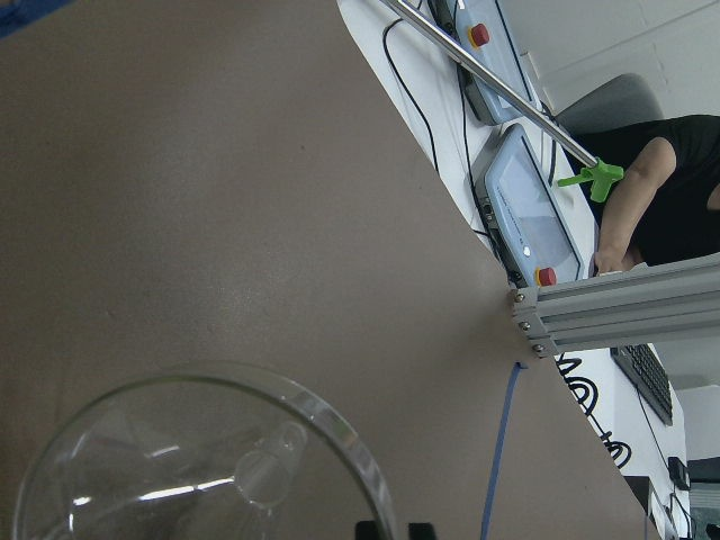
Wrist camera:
Let me know the depth of the spot at pixel (33,288). In centimetres, please.
18.2
Let me know the depth of the spot at pixel (128,305). In centimetres, please.
20.7
Let me know the depth of the spot at pixel (110,347). In centimetres, please.
19.8
